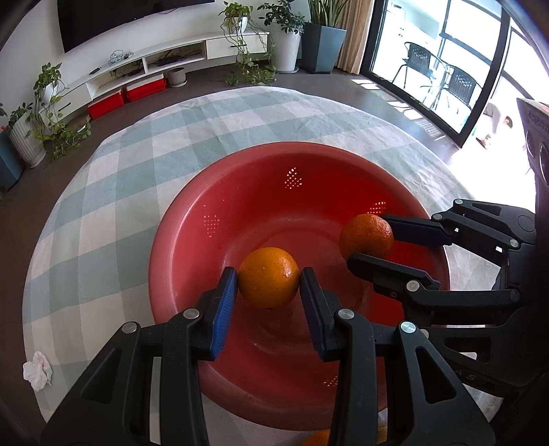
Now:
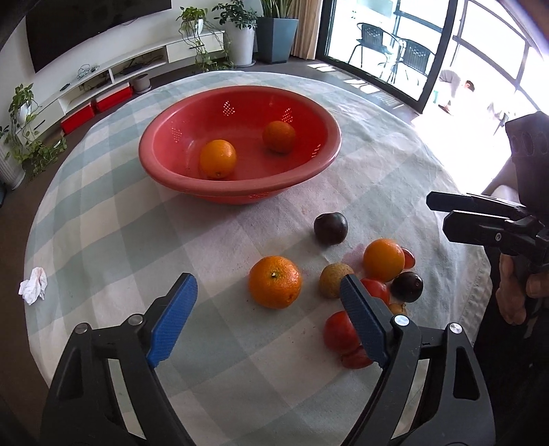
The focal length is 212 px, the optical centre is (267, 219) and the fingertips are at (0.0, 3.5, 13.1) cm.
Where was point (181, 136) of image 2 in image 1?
[218, 224]
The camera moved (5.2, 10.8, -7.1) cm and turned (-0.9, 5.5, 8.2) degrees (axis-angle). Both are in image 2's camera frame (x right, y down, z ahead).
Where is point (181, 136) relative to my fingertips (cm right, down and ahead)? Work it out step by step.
In image 1: (218, 224)
Lens distortion: too large to triangulate
Depth ~ 22.4 cm
Right of the camera ~ -10.3 cm
Down from the camera ~ -10.0 cm
Offset = (right, down, depth) - fingertips = (-10.3, -10.0, 22.4) - (0.0, 3.5, 13.1) = (-10.3, -13.5, 9.3) cm
Between the fingers? no
